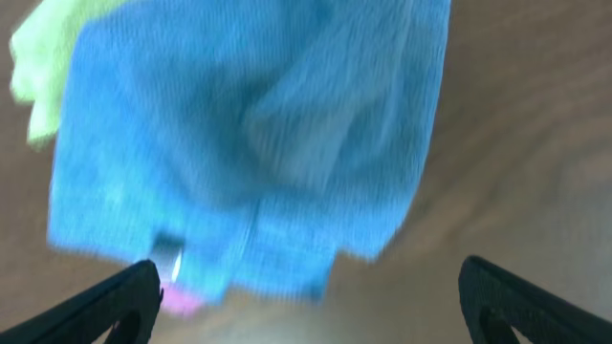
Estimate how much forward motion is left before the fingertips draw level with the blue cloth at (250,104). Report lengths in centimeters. 8.6 cm
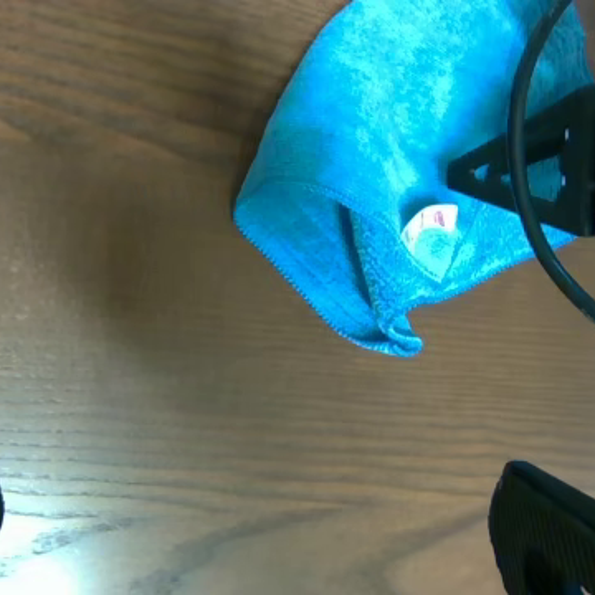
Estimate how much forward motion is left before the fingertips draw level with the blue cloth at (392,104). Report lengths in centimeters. 24.2 cm
